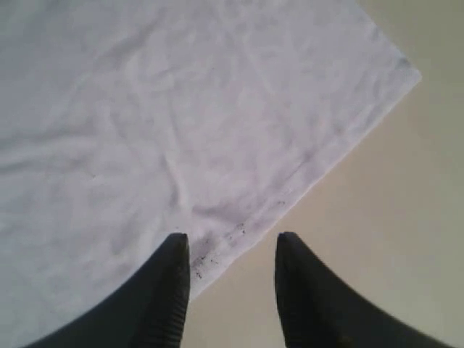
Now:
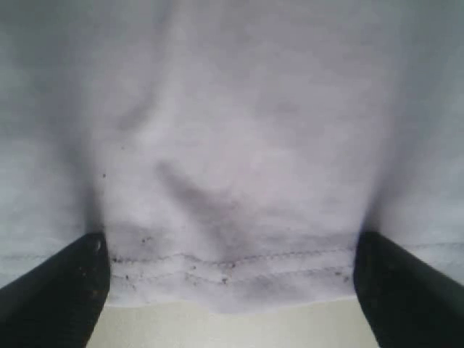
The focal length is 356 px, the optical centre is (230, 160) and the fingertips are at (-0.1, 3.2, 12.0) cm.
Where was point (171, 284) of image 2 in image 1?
[226, 251]
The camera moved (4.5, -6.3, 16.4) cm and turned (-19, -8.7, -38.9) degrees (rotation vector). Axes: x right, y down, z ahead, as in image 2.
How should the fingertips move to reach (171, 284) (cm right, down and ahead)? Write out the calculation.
Same point in image 1: (226, 251)
Lens distortion: small
Corrected for the turn = (226, 251) rotated by (19, 8.7, 38.9) degrees = (259, 135)
Parallax in y = 135 - 284 = -149 px
Pixels from centre = 135 - 160 = -25 px
Depth = (focal length · move down - pixels from centre · move ahead) / parallax = (356 · (-6.3) - (-25) · 16.4) / (-149) = (-2242.8 - (-410)) / (-149) = -1832.8 / (-149) = 12.3 cm
Right of the camera = (x - centre x) · depth / focal length = (171 - 230) · 12.3 / 356 = -2.0 cm
Down from the camera = (y - centre y) · depth / focal length = (284 - 160) · 12.3 / 356 = 4.3 cm
Offset = (right, down, depth) - fingertips = (-2.0, 4.3, 12.3) - (-0.1, 3.2, 12.0) = (-1.9, 1.1, 0.3) cm
Between the fingers? maybe
